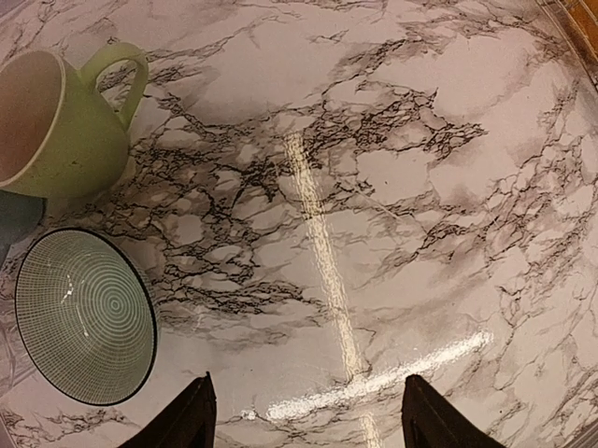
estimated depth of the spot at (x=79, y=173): 5.9in
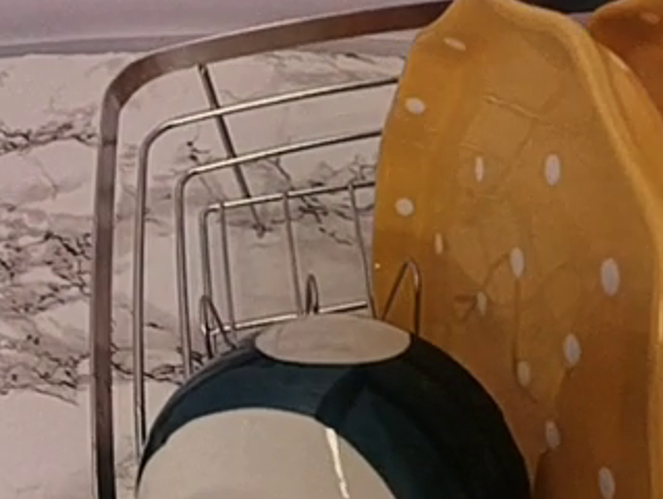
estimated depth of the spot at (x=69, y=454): 12.2in
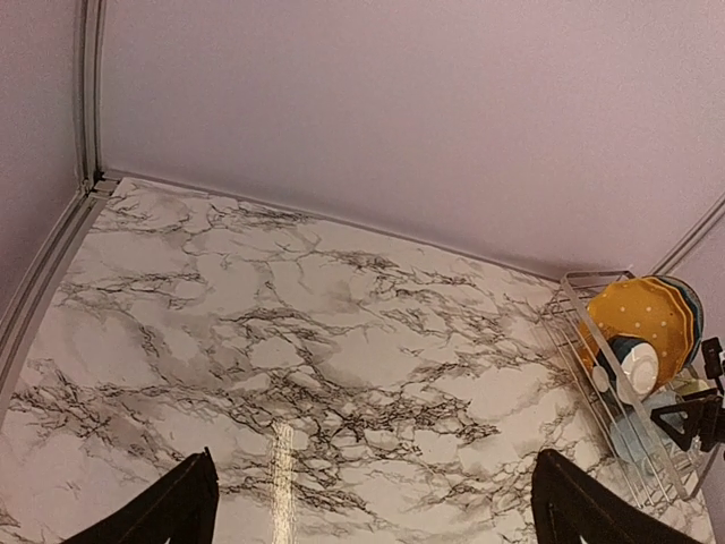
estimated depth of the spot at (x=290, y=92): 17.6in
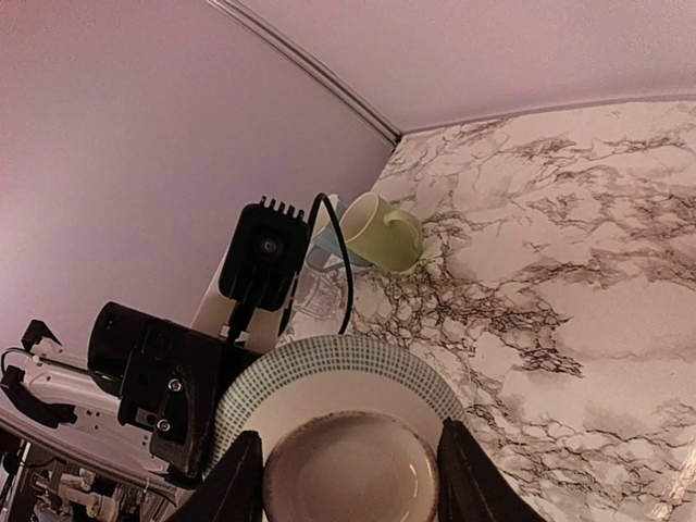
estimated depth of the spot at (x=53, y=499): 75.0in
